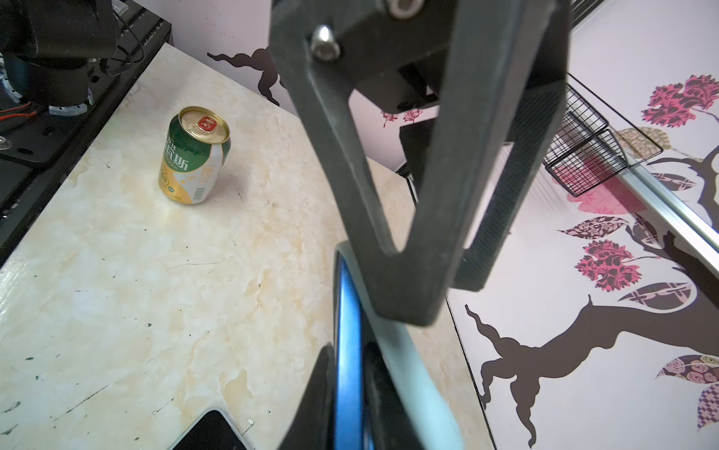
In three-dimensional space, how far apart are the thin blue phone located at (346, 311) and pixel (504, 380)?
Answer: The thin blue phone located at (346, 311) and pixel (504, 380) sit about 0.639 metres from each other.
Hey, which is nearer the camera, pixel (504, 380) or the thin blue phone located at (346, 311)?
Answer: Between pixel (504, 380) and the thin blue phone located at (346, 311), the one that comes first in depth is the thin blue phone located at (346, 311).
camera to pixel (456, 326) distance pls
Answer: The camera's distance to pixel (456, 326) comes out to 0.630 metres.
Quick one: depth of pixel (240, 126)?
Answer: Pixel (240, 126) sits 0.498 metres from the camera.
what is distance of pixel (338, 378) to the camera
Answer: From where the picture was taken, pixel (338, 378) is about 0.067 metres away.
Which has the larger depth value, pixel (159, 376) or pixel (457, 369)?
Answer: Comparing pixel (457, 369) and pixel (159, 376), the more distant object is pixel (457, 369).
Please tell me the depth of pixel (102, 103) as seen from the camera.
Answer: The camera is separated from pixel (102, 103) by 0.349 metres.
